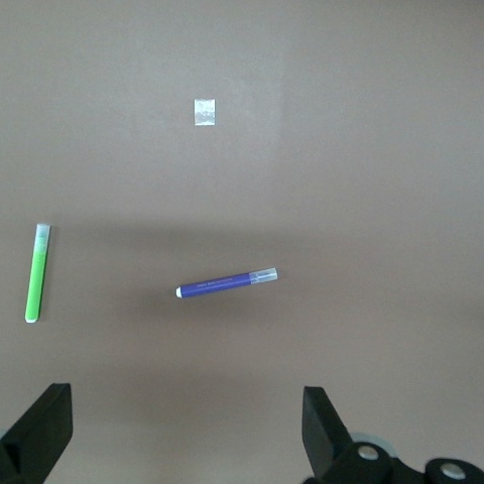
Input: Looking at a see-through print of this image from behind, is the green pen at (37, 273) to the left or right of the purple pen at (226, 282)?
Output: Right
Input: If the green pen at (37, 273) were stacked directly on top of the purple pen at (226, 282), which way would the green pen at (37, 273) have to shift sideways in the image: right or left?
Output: Right
